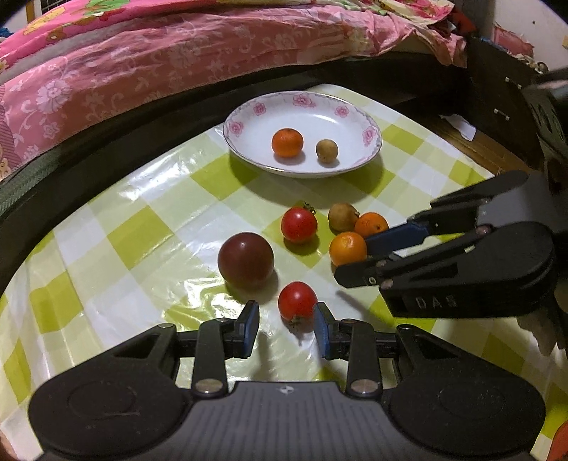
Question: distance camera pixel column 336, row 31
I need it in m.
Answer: Around 0.359 m.

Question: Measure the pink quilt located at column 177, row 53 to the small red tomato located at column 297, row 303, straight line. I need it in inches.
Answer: Just about 12.2 in.

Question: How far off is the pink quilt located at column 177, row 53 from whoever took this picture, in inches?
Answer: It's about 9.3 in away.

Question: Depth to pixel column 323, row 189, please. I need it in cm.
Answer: It's roughly 27.2 cm from the lens.

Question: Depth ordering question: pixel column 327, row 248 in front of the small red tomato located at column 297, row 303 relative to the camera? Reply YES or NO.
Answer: NO

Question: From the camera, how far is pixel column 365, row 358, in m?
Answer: Looks like 0.074 m.

